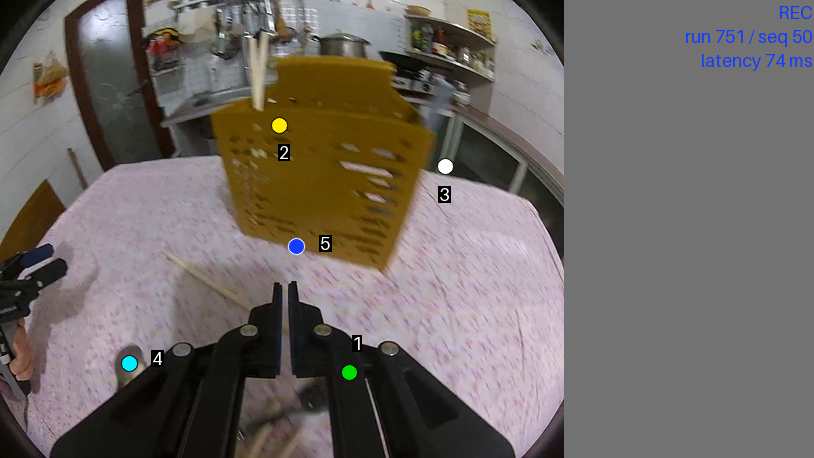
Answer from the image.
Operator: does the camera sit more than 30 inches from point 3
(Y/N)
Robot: Y
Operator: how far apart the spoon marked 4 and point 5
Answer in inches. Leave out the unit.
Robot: 8
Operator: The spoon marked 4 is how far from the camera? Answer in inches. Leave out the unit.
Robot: 5
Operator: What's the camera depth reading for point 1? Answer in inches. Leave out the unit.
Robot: 2
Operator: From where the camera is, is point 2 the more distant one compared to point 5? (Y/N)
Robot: N
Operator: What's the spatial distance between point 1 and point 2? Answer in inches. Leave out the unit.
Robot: 5
